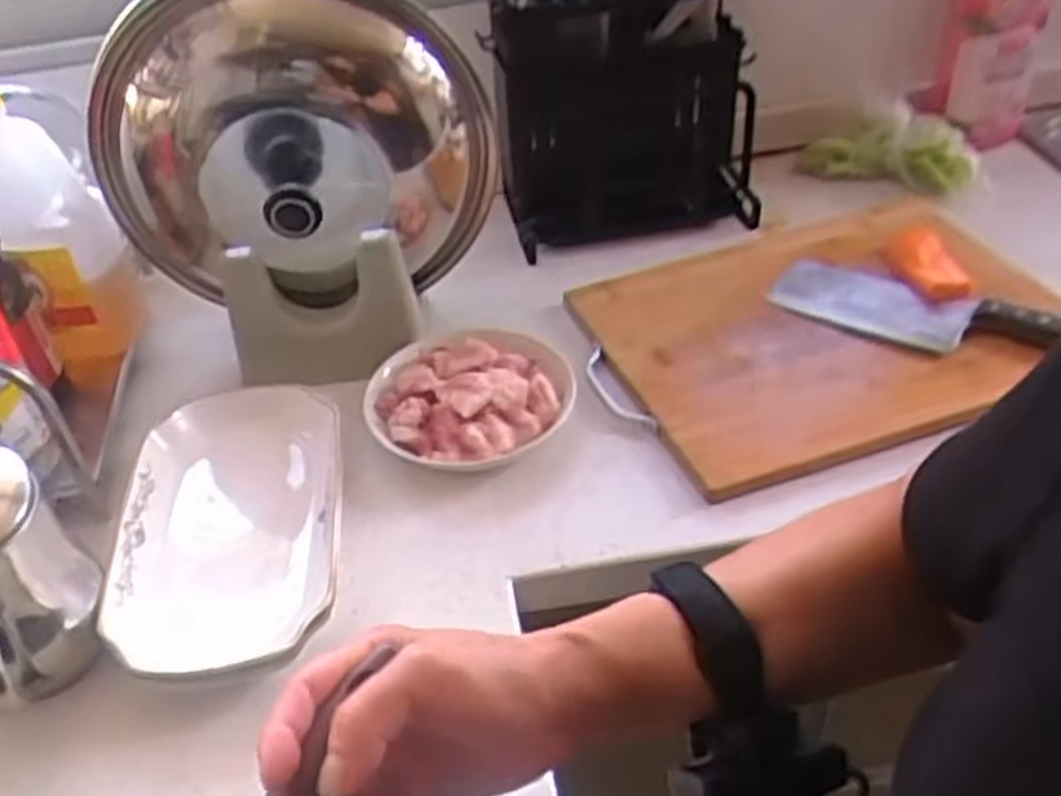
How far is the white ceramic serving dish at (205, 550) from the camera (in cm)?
74.5
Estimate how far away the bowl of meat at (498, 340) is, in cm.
82.8
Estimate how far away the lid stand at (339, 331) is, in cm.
89.9
